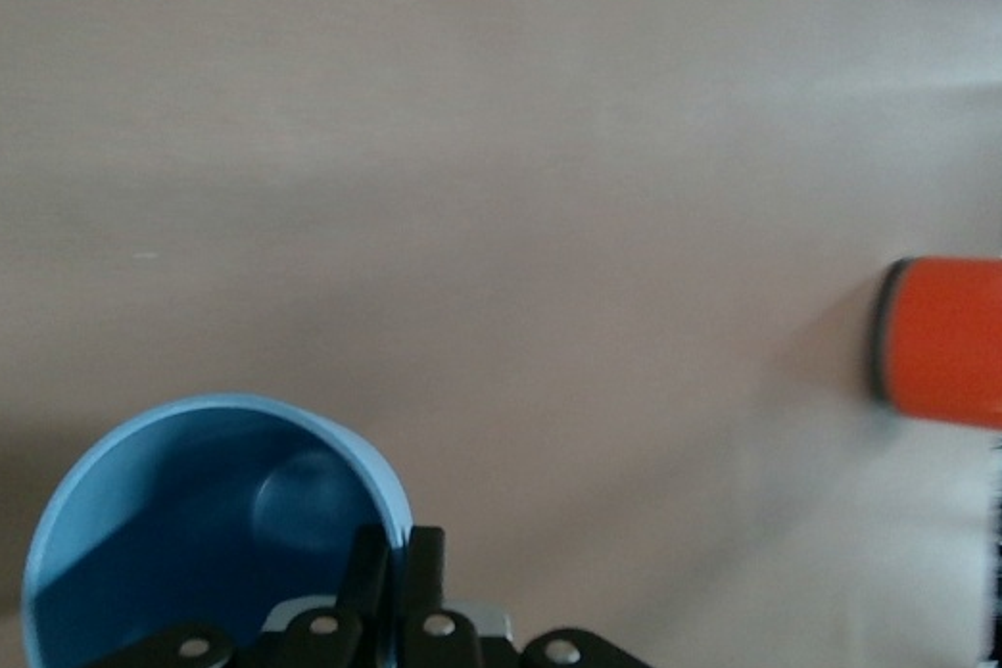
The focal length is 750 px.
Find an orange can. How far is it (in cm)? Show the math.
Pixel: (962, 338)
Edges: (960, 422), (966, 259)
Apparent span = sqrt((966 - 960)**2 + (422 - 259)**2) = 163 px
Actual span ~ 16.2 cm
Depth = focal length * actual span / apparent span = 750 * 16.2 / 163 = 74.5 cm
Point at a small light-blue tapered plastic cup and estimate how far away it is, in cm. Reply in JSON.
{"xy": [215, 509], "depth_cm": 20.3}
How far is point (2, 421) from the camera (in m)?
0.269
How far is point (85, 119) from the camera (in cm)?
27.7
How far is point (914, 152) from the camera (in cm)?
80.8
